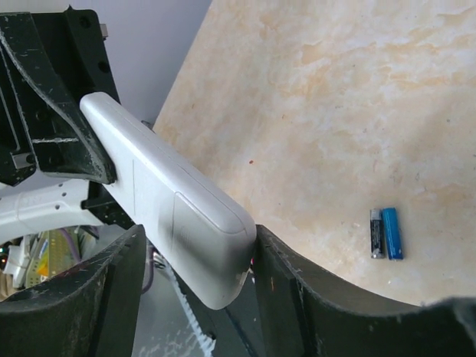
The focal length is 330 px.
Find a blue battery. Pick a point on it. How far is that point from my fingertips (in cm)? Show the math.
Where the fingertips would meet: at (199, 232), depth ≈ 14.9 cm
Blue battery: at (389, 214), depth ≈ 27.4 cm
Ahead = object depth - fingertip depth = 27.4 - 14.9 = 12.5 cm
Right of the fingertips ≈ 15.5 cm
Down from the fingertips ≈ 0.3 cm
Straight-line distance = sqrt(ahead^2 + right^2 + down^2) = sqrt(12.5^2 + 15.5^2 + 0.3^2) = 19.9 cm
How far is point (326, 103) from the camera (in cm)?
36.2
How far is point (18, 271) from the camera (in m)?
1.31
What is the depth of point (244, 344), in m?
0.37
